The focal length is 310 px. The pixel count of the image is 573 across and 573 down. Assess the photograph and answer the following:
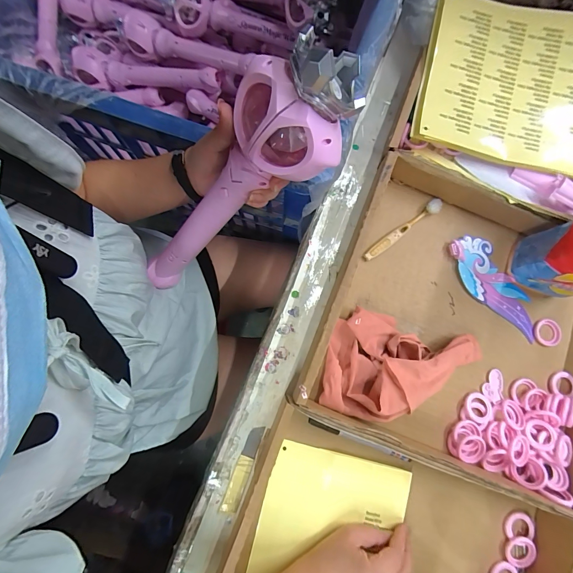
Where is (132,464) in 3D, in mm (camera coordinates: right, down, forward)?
(-504, 584, 1031)

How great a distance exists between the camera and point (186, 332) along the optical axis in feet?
1.56

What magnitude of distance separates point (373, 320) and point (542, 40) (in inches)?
17.69

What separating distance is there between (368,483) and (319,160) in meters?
0.38

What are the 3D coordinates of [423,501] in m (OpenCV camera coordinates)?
(0.173, 0.272, 0.398)

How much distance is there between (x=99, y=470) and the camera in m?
0.26

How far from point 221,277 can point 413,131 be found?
14.61 inches

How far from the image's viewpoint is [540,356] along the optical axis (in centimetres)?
43.6

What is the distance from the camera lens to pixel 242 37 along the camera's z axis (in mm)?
705

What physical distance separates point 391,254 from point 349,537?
0.35 m

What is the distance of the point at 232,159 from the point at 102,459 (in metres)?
0.28

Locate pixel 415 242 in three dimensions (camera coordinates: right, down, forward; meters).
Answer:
(0.183, -0.062, 0.446)

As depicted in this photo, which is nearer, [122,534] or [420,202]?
[420,202]

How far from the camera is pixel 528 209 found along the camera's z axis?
41.7 cm

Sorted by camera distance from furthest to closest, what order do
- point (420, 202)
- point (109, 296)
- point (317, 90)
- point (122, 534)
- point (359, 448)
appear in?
point (122, 534), point (420, 202), point (359, 448), point (109, 296), point (317, 90)

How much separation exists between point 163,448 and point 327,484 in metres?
0.85

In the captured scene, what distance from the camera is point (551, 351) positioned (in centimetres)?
43.8

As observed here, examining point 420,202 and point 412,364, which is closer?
point 412,364

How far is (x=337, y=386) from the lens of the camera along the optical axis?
39.1 cm

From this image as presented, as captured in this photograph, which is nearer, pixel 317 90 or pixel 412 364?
pixel 317 90

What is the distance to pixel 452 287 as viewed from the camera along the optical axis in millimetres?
445

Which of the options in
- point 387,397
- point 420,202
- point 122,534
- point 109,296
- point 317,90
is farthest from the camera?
point 122,534

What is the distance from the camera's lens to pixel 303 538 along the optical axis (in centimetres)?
37.4
